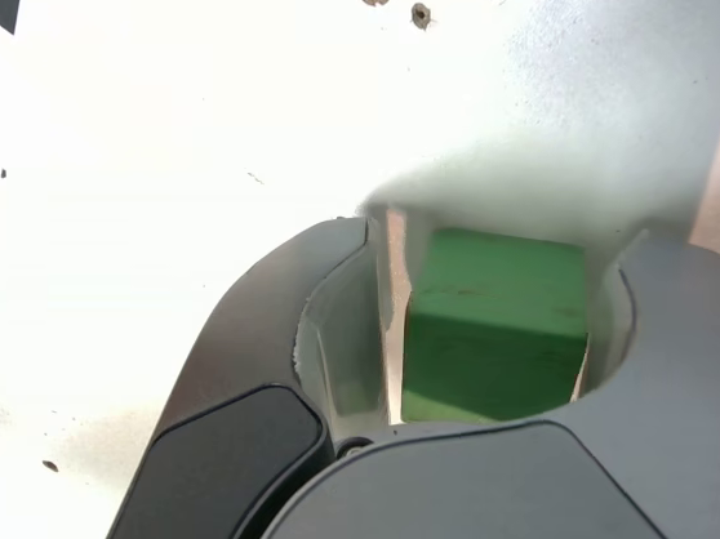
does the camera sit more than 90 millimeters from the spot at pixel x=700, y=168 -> yes
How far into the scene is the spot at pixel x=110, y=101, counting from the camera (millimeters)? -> 151 millimeters
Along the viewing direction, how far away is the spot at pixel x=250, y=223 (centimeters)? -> 16.1 centimeters
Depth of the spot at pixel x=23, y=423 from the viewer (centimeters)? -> 28.0 centimeters
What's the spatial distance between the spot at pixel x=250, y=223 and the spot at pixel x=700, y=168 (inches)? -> 4.9 inches
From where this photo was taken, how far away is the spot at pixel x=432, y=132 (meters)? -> 0.129 meters
